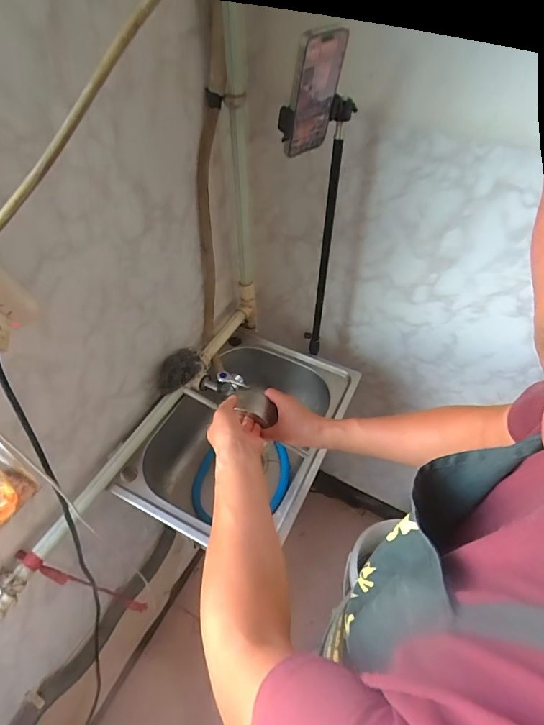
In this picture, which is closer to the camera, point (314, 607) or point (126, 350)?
point (126, 350)

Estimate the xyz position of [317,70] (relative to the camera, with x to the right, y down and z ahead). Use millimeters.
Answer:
(55, -352, 483)

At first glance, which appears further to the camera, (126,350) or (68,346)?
(126,350)

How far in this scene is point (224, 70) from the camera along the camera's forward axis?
693mm

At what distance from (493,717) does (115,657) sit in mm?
1365

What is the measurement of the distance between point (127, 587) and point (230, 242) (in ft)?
2.755

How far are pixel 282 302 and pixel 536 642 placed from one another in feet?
2.925

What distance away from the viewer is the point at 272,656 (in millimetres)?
301

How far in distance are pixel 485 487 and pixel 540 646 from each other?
17.5cm

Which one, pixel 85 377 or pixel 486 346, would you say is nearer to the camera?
pixel 85 377

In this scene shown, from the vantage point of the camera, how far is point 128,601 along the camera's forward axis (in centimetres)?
94.6

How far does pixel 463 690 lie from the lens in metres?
0.172

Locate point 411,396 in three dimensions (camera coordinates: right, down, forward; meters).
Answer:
(0.356, 0.087, 1.023)

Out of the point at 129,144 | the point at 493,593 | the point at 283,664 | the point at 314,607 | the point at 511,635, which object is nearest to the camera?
the point at 511,635

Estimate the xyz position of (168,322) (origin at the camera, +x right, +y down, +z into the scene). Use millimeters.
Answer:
(-194, -75, 752)

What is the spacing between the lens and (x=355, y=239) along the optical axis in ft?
2.643

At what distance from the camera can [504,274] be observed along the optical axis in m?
0.704

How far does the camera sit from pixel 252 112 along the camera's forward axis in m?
0.676

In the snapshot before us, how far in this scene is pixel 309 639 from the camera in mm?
1260

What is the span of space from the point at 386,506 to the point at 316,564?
31.1cm

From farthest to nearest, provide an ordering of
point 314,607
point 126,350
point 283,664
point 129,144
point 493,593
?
point 314,607, point 126,350, point 129,144, point 283,664, point 493,593

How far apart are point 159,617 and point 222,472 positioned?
3.423 ft

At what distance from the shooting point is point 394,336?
0.926 meters
